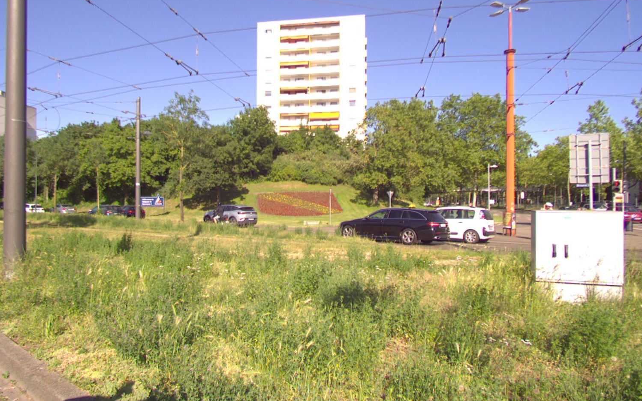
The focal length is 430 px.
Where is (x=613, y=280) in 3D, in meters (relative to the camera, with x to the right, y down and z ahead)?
(4.28, 1.14, 6.75)

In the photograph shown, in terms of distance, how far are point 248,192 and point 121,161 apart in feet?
53.0

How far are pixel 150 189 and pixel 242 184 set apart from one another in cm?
1294

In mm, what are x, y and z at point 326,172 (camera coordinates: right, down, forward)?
(548, -3312, 53160)

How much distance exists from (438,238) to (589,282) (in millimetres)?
10122

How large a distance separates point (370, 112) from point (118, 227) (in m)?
31.7

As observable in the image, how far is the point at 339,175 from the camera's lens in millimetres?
53614

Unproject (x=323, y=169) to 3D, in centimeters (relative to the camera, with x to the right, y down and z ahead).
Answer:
(25, -383, 5368)

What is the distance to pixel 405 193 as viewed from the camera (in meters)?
50.3

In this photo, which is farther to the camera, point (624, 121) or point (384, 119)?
point (624, 121)

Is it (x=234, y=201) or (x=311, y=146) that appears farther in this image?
(x=311, y=146)

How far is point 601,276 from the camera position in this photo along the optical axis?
679 centimetres

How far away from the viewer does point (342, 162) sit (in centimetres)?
5831

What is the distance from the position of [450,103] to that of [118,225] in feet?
212

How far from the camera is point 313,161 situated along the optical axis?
55105 millimetres

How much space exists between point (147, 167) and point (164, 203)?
16.2ft

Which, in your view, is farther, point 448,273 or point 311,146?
point 311,146

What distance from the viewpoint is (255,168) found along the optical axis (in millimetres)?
51565

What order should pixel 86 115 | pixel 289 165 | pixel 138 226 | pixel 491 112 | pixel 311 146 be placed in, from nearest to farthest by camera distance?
pixel 138 226 < pixel 86 115 < pixel 289 165 < pixel 311 146 < pixel 491 112

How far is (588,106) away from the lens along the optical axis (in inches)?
2278

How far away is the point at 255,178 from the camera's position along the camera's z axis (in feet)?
176

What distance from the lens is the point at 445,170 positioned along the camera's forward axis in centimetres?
7163

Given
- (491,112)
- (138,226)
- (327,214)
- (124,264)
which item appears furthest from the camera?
(491,112)
